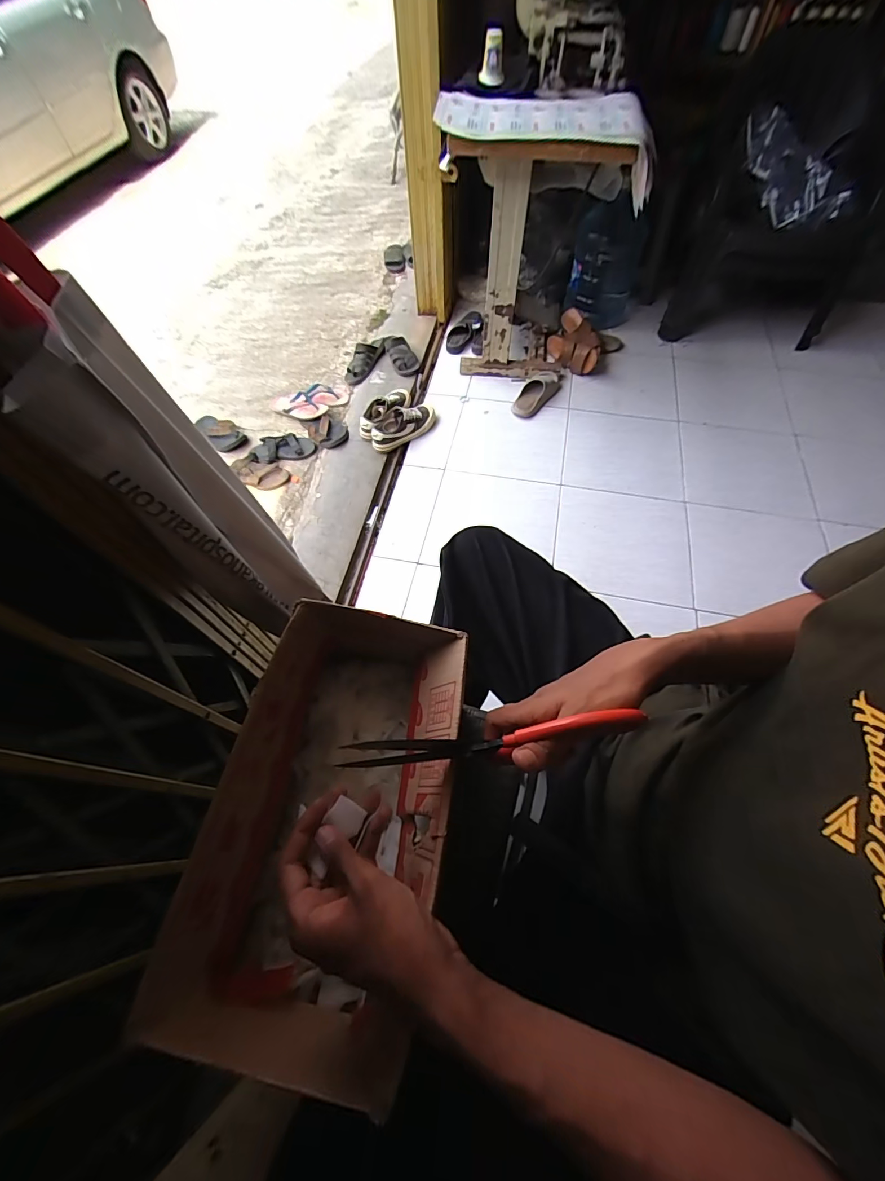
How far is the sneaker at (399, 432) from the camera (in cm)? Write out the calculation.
Edge pixels: (371, 443), (433, 409)
True span across the view ≈ 26.2 cm
Apparent span = √((433 - 371)² + (443 - 409)²) = 71 px
Focal length ≈ 430 px
Distance from the camera = focal length × true span / apparent span = 430 × 26.2 / 71 = 158.7 cm
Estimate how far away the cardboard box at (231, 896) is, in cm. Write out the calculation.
Edge pixels: (396, 616), (256, 1079)
True span across the view ≈ 44.3 cm
Apparent span = √((396 - 256)² + (1079 - 616)²) = 484 px
Distance from the camera = focal length × true span / apparent span = 430 × 44.3 / 484 = 39.4 cm
